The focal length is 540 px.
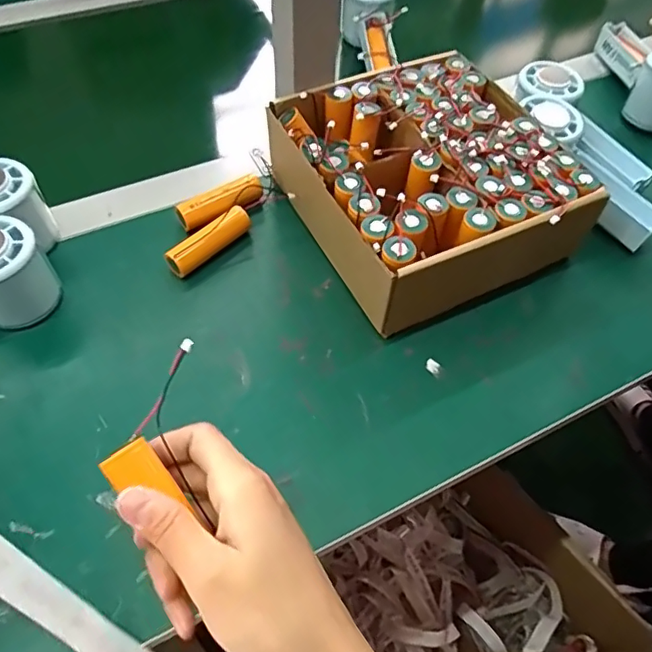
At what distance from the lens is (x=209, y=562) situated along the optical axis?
205mm

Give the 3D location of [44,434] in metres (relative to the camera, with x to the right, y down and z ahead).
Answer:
(-0.182, 0.070, 0.346)

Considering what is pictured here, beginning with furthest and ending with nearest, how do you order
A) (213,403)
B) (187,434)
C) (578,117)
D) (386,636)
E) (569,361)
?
1. (386,636)
2. (578,117)
3. (569,361)
4. (213,403)
5. (187,434)

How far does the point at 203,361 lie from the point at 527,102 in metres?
0.342

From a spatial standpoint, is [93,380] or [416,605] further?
[416,605]

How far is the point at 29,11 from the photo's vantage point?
0.615 meters

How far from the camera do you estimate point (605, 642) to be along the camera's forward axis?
2.400ft

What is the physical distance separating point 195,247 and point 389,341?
0.534ft

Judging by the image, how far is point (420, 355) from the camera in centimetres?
38.3

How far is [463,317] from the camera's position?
403 mm

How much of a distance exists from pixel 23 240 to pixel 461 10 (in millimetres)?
1229

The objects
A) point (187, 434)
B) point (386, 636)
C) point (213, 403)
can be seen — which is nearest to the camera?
point (187, 434)

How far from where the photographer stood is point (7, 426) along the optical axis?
13.61 inches

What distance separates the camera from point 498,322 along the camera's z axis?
40.5 centimetres

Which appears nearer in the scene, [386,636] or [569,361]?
[569,361]

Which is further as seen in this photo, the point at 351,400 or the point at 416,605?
the point at 416,605

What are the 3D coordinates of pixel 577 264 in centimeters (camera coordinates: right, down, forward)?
(20.6, -5.1, 43.9)

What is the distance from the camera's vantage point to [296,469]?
0.338 m

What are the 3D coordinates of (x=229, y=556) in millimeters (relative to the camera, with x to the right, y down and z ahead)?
(-37, 88, 206)

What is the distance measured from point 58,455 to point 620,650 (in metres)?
0.746

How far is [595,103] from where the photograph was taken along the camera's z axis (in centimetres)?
56.0

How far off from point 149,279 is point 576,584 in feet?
2.190

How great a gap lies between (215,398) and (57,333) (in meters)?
0.129
